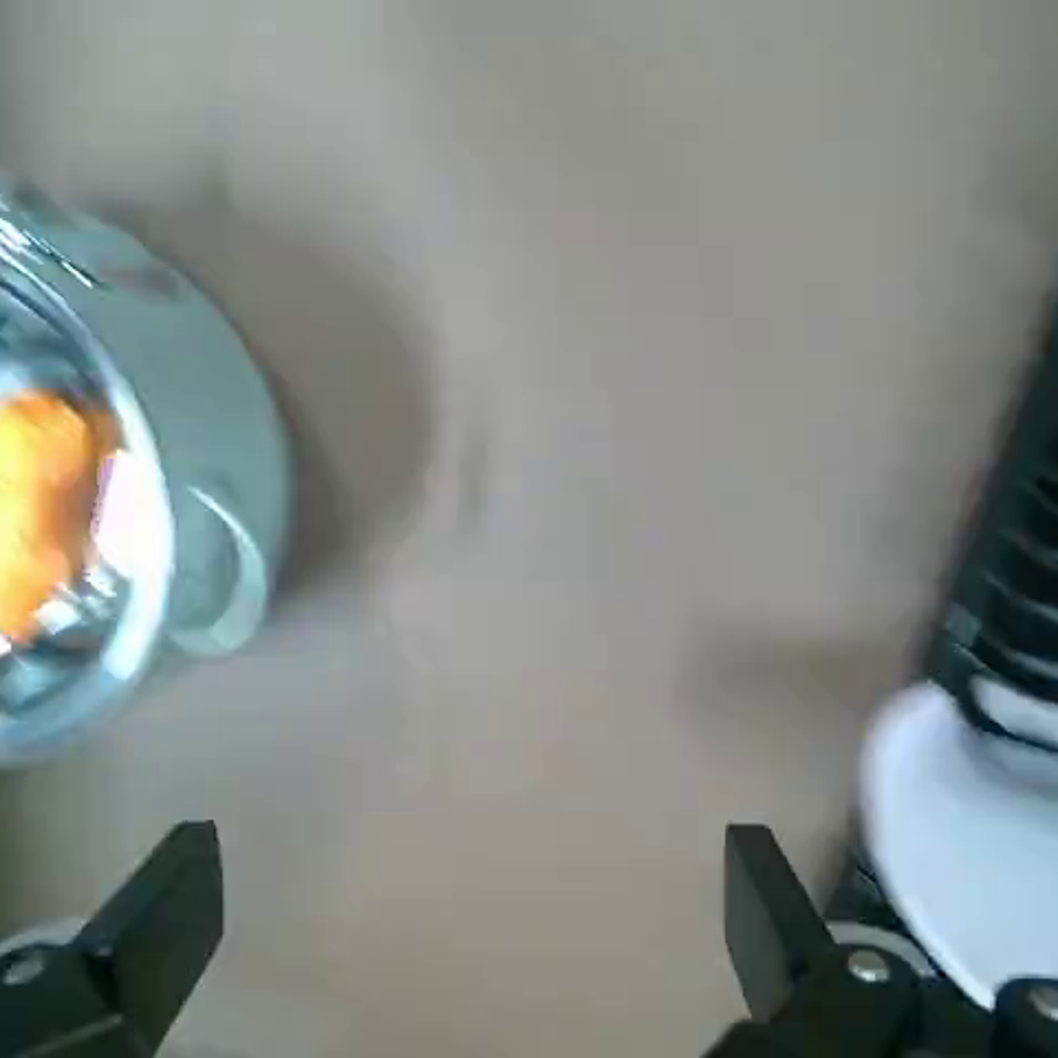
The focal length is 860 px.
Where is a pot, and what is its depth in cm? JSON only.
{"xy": [210, 408], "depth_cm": 40.3}
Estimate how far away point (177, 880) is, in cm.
12.1
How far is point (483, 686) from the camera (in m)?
0.48
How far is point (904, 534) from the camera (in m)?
0.43
